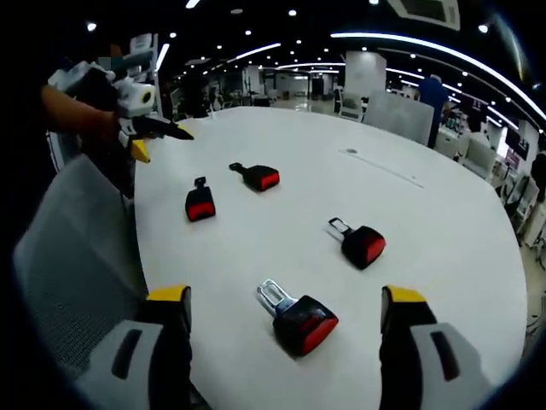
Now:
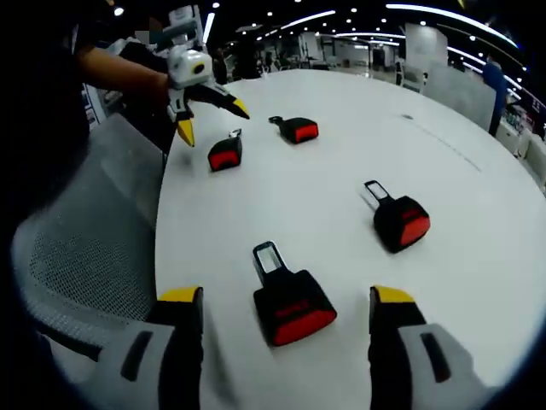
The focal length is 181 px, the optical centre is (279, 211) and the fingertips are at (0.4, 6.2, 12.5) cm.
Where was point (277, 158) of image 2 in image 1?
[247, 206]
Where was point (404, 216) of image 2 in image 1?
[366, 241]
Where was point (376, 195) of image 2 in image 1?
[339, 229]
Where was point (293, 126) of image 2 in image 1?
[258, 176]
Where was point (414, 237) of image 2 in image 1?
[374, 256]
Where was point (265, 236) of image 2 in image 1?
[262, 276]
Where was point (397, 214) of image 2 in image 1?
[360, 241]
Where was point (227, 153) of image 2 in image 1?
[203, 204]
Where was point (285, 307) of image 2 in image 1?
[304, 323]
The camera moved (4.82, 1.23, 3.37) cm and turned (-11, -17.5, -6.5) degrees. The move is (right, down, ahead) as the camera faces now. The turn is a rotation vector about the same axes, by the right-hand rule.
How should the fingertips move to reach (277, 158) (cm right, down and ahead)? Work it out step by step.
Match in image 1: (247, 206)
Lens distortion: small
Corrected for the turn = (247, 206) rotated by (11, 17.5, 6.5) degrees = (306, 170)
Disparity in x = 306 - 277 = 29 px
Pixels from centre = 306 - 279 = 27 px
Depth = (focal length × move right - pixels from centre × move ahead) / disparity = (181 × 4.82 - 27 × 3.37) / 29 = (872.42 - 90.99) / 29 = 781.43 / 29 = 26.9 cm
Right of the camera = (x - centre x) × depth / focal length = (277 - 279) × 26.9 / 181 = -0.3 cm
Down from the camera = (y - centre y) × depth / focal length = (158 - 211) × 26.9 / 181 = -7.9 cm
Offset = (right, down, depth) - fingertips = (-0.3, -7.9, 26.9) - (0.4, 6.2, 12.5) = (-0.7, -14.1, 14.4) cm
Is that point where the fingertips would close? no
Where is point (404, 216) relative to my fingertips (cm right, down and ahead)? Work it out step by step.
Match in image 1: (366, 241)
Lens distortion: too large to triangulate
Depth ≈ 13.3 cm
Right of the camera ≈ 11.1 cm
Down from the camera ≈ 0.5 cm
Offset = (right, down, depth) - fingertips = (11.1, 0.5, 13.3) - (0.4, 6.2, 12.5) = (10.7, -5.7, 0.8) cm
Is that point where the fingertips would close? no
